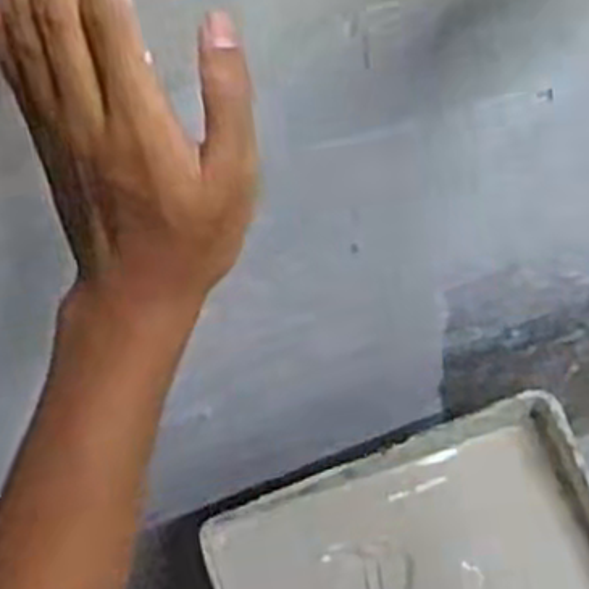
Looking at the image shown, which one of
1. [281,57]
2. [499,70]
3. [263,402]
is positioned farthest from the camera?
[263,402]

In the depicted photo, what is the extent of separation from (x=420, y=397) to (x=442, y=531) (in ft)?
0.518

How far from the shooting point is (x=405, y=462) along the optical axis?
3.573 feet

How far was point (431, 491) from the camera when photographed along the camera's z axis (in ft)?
3.539

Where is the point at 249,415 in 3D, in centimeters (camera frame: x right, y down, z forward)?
(-4.2, 11.4, 111.3)

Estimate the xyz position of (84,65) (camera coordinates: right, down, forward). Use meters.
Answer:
(-0.073, -0.080, 0.427)

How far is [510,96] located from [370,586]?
53.4 cm

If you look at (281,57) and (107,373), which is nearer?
(107,373)

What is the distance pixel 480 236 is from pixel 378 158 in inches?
7.43

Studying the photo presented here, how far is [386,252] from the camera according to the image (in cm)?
80.6

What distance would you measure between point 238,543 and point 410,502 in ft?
0.532

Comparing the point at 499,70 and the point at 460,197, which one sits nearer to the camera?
the point at 499,70

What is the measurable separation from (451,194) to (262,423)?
0.415 metres

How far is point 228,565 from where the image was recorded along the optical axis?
1052 millimetres

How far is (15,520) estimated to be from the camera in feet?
1.543

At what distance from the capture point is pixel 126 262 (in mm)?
458

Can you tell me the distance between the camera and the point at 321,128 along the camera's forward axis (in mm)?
645

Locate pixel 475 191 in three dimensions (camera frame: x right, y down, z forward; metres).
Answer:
(0.120, -0.068, 0.784)

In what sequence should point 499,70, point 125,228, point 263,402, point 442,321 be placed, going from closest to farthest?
point 125,228, point 499,70, point 442,321, point 263,402

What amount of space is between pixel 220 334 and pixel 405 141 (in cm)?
23.9

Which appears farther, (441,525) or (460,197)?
(441,525)

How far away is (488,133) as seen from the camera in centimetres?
70.7

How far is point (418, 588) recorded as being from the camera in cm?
105.2
